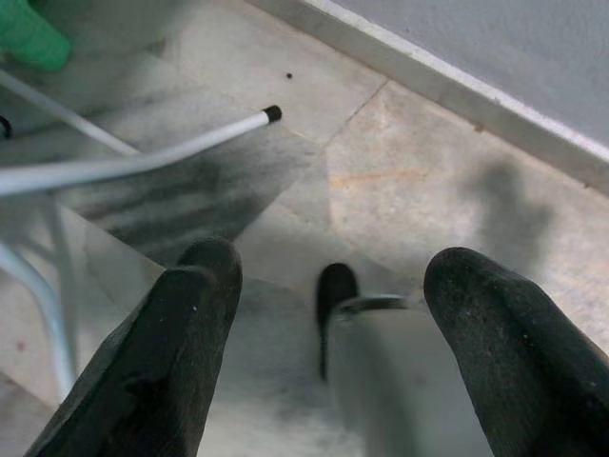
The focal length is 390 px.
- Is distance camera to point (377, 61) smaller than 100 centimetres? (Y/N)
- Y
- Is distance camera to point (247, 386) smaller than 40 centimetres? (Y/N)
- N
- Is distance camera to point (456, 308) smaller than 6.5 centimetres? (Y/N)
- N
- Is distance camera to point (231, 186) smaller than 200 centimetres? (Y/N)
- Y
- Is distance camera to point (402, 64) smaller than 42 centimetres? (Y/N)
- N
